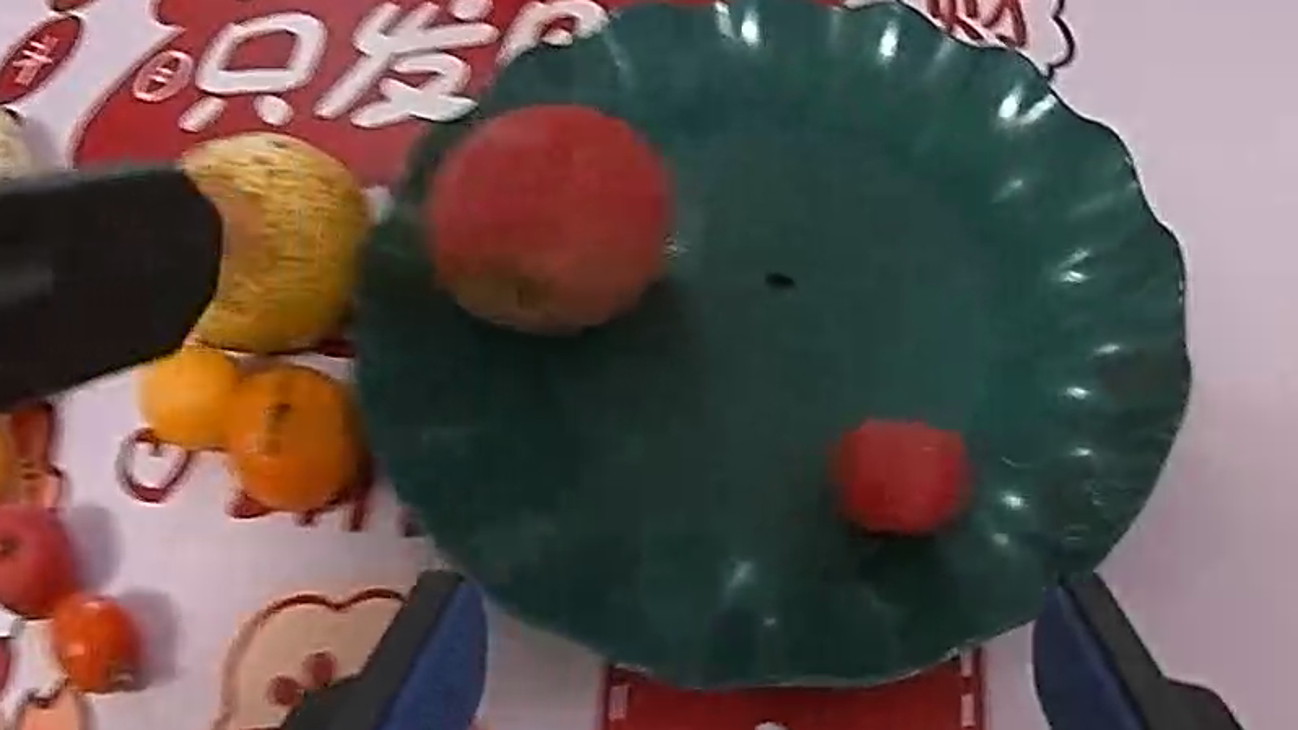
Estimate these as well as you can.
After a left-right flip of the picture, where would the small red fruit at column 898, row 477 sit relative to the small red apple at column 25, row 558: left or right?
left
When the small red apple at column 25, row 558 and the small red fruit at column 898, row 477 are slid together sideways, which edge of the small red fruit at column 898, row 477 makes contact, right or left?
left
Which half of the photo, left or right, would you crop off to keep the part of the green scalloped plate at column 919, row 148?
left
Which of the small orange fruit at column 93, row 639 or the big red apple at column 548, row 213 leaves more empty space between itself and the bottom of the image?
the big red apple
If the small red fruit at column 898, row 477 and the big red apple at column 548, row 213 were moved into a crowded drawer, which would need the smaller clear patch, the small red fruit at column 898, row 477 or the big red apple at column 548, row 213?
the small red fruit
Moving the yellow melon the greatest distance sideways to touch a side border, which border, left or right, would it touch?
right
